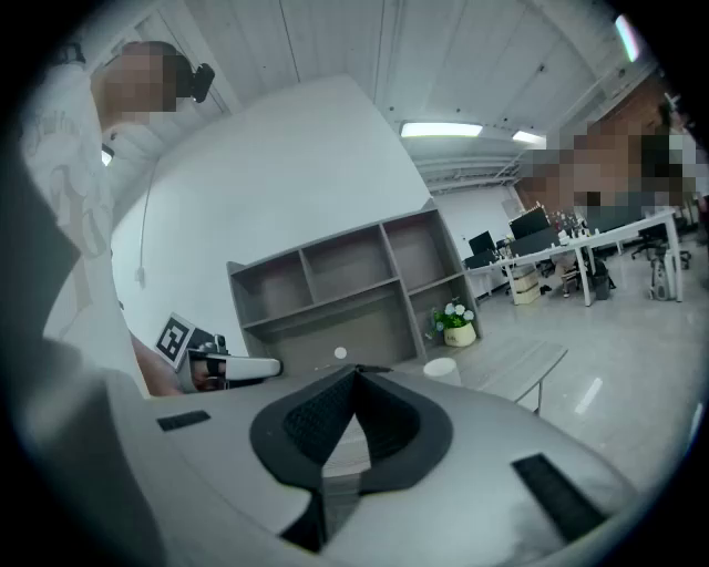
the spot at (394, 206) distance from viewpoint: 0.751 m.
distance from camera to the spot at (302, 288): 0.701 m.
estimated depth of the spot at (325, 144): 0.798 m.
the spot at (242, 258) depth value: 0.724 m.
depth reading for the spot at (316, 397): 0.064 m.
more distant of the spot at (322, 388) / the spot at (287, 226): The spot at (287, 226).
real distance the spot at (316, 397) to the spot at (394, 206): 0.826 m.
